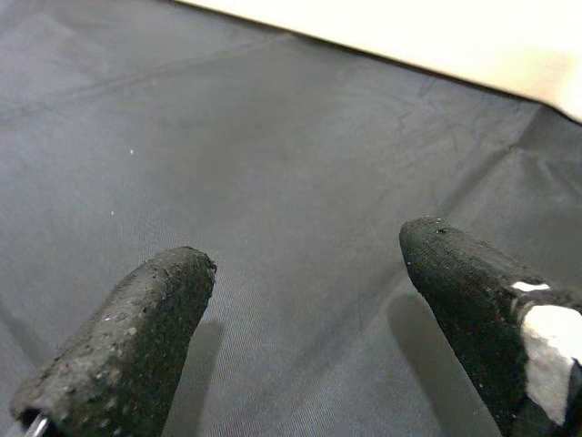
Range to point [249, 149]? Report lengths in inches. 8.1
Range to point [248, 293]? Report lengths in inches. 5.7
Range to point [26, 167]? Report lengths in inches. 7.1
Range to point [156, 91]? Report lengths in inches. 9.4
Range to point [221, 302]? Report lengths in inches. 5.5
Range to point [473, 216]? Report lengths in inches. 7.0
